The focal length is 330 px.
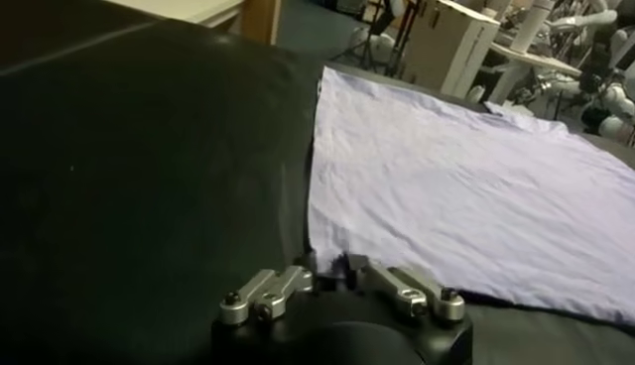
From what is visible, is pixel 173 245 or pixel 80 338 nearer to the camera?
pixel 80 338

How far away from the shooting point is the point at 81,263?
0.191 m

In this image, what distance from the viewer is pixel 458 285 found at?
241 mm

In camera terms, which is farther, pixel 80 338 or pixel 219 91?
pixel 219 91

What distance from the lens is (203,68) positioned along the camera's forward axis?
46.1cm

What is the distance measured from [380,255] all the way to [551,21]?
3007 mm

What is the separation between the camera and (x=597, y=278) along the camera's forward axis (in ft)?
0.963

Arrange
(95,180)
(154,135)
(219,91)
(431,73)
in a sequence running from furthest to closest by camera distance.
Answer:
(431,73) → (219,91) → (154,135) → (95,180)

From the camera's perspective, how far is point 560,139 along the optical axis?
1.886 ft

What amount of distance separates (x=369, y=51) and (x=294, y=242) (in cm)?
358.2

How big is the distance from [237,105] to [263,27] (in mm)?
801

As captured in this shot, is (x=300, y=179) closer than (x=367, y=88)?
Yes

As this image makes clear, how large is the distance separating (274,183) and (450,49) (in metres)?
1.264

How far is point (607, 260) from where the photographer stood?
0.320 meters

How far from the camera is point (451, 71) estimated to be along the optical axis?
1.273m

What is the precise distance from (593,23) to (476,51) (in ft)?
5.678

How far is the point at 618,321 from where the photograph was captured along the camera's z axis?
0.852 feet

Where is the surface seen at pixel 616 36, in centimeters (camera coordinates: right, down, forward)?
(166.4, -81.9, 180.4)

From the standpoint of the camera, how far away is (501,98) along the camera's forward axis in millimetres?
1505

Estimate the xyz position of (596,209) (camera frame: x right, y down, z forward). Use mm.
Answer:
(342, 32, 396)

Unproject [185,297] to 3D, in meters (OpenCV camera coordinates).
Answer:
(-0.078, 0.067, 0.191)

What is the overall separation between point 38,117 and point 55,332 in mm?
218

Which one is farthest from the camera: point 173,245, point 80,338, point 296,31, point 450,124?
point 296,31
